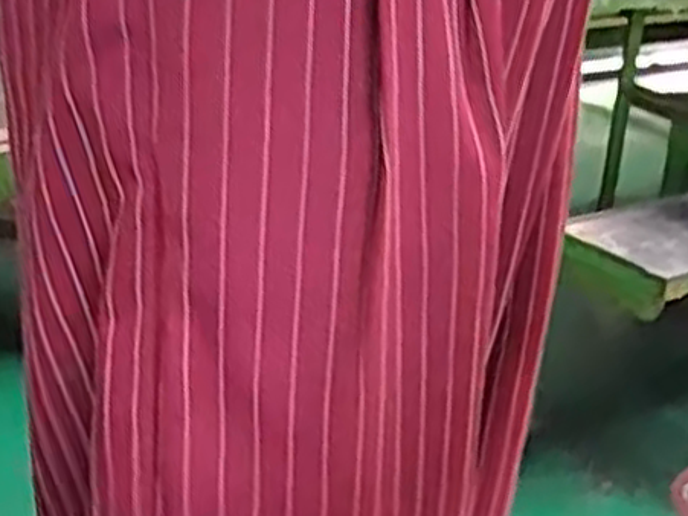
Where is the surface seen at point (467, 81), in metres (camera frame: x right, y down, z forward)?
(0.048, -0.068, 0.428)

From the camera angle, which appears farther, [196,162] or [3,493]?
[3,493]

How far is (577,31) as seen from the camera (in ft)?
1.585

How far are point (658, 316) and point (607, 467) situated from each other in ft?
0.774

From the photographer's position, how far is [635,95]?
232.1 centimetres

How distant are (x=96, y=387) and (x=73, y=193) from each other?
0.070 metres

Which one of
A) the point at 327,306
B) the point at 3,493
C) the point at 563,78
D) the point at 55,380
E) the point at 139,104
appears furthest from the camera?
the point at 3,493

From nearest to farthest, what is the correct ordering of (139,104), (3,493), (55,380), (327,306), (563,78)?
(139,104)
(327,306)
(55,380)
(563,78)
(3,493)

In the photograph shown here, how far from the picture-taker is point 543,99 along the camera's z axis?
0.491 meters

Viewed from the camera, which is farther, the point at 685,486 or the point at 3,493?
the point at 3,493

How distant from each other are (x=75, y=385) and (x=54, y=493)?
7.3 centimetres

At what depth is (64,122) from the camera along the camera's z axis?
1.270 ft

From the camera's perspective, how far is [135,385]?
1.296 ft

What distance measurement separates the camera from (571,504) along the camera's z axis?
1410mm

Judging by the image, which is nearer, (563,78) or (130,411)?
(130,411)

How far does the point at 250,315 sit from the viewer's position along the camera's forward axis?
38.5 cm

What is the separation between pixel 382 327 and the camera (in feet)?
1.370

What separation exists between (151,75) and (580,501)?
1.182 metres

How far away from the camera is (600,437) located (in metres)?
1.448

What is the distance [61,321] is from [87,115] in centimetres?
9.2

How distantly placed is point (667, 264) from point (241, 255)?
3.579 feet

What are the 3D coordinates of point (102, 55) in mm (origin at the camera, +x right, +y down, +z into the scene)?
(-74, -63, 358)

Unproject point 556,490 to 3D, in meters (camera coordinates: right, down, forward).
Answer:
(0.277, 0.304, 1.422)
